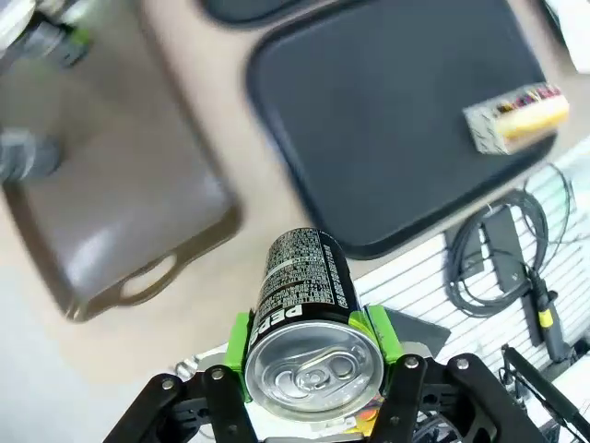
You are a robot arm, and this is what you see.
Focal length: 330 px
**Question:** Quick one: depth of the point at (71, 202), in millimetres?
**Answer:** roughly 345 mm

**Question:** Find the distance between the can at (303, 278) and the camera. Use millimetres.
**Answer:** roughly 143 mm

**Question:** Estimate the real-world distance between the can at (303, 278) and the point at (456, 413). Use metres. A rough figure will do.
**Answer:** roughly 0.08 m

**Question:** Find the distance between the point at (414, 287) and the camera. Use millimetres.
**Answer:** roughly 531 mm

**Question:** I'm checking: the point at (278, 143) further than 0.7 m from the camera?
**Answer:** no

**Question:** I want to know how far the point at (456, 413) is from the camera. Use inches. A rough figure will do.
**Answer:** roughly 4 in

